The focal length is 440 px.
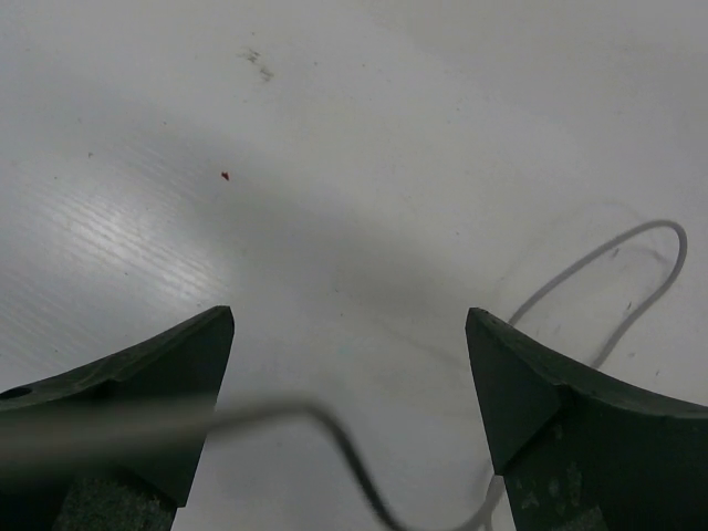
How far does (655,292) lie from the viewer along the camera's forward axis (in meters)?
0.281

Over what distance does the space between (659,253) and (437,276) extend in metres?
0.155

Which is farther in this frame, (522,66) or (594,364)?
(522,66)

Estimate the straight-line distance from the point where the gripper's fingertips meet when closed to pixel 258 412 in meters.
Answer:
0.118

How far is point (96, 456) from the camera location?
76 millimetres

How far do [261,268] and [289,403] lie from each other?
3.04 inches

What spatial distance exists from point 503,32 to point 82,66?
27.7 cm

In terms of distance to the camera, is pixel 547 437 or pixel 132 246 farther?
pixel 132 246

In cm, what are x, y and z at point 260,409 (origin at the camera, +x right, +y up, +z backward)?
(-5.6, -8.0, -23.6)

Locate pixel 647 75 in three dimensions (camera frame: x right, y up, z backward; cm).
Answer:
(20.8, 13.7, -31.4)

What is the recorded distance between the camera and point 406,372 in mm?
250

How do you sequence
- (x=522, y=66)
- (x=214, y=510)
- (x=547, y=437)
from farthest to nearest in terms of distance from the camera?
(x=522, y=66) > (x=214, y=510) > (x=547, y=437)

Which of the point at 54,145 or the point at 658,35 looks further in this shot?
the point at 658,35

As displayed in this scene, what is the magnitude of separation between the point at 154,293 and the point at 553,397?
8.69 inches

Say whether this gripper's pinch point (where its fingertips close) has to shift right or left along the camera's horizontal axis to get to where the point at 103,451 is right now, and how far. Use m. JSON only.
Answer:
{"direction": "left", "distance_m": 0.041}

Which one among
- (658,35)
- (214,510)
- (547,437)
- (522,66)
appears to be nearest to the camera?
(547,437)

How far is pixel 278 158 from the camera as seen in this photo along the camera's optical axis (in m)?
0.265

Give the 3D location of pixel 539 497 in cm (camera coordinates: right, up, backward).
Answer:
(3.6, -4.8, -8.8)

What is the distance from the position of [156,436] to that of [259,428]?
147mm

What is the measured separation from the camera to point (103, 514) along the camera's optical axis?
0.080 metres

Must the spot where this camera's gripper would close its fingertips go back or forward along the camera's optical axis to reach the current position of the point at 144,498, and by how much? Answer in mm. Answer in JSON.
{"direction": "back", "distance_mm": 58}

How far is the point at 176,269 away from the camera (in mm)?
244

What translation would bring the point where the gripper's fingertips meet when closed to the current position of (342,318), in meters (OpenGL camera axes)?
(-0.007, -0.013, -0.102)

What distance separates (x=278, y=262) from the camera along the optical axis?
0.253m

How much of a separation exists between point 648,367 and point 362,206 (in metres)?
0.206

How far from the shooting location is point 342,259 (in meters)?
0.258

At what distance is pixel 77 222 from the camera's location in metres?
0.242
